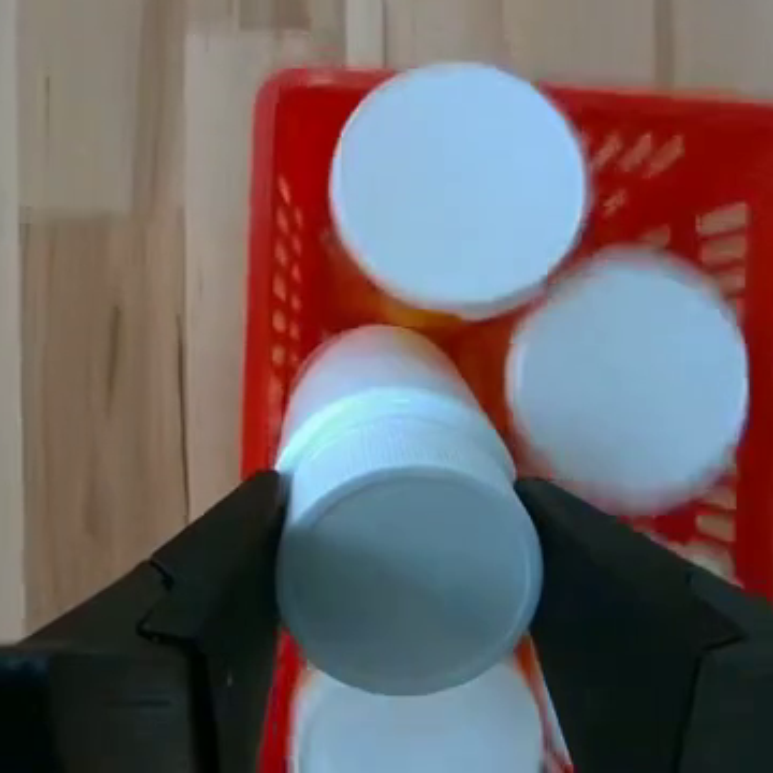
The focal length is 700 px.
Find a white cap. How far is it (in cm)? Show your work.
Pixel: (458, 162)
Endpoints: (337, 147), (579, 228)
Size in pixels = √((579 − 337)² + (228 − 147)²) = 255 px
True size ≈ 4.5 cm
Distance from the camera = focal length × true size ÷ size in pixels = 700 × 4.5 ÷ 255 = 12.4 cm
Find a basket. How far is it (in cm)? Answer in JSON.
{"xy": [696, 157], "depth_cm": 15.3}
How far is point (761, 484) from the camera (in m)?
0.146
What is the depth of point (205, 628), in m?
0.064
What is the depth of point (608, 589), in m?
0.075
